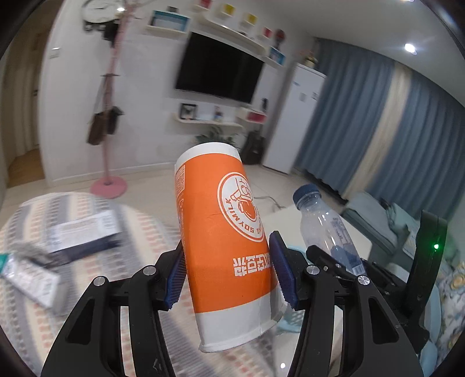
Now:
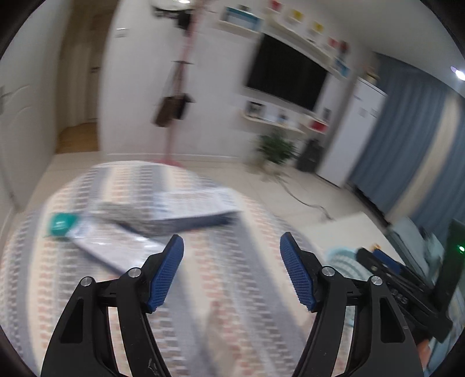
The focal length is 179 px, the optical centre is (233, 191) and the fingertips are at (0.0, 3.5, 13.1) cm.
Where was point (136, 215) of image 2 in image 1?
[39, 250]
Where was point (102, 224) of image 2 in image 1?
[19, 260]
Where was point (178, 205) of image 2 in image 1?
[67, 235]
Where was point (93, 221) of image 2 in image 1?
[14, 259]
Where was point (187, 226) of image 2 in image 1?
[80, 254]
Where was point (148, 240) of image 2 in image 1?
[47, 271]
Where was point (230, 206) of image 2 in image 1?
[109, 230]
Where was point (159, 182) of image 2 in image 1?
[64, 213]
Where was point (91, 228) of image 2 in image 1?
[13, 265]
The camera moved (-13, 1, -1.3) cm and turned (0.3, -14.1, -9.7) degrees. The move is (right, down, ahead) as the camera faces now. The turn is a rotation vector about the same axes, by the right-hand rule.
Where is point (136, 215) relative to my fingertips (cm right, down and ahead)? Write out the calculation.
Match in image 1: (39, 250)
Lens distortion: too large to triangulate
Depth ≈ 20.4 cm
Right of the camera ≈ -12.4 cm
Down from the camera ≈ 3.1 cm
From the fingertips = (right, down, depth) − fingertips = (-12.4, 3.1, 20.4) − (0.0, 3.5, 13.1) = (-12.4, -0.4, 7.3) cm
Between the fingers? no
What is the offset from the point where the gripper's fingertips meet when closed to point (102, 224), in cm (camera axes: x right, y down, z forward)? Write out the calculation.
Match in image 1: (19, 260)
Lens distortion: too large to triangulate
Depth ≈ 17.6 cm
Right of the camera ≈ -16.4 cm
Down from the camera ≈ 4.1 cm
From the fingertips = (right, down, depth) − fingertips = (-16.4, 4.1, 17.6) − (0.0, 3.5, 13.1) = (-16.4, 0.6, 4.5) cm
Between the fingers? no
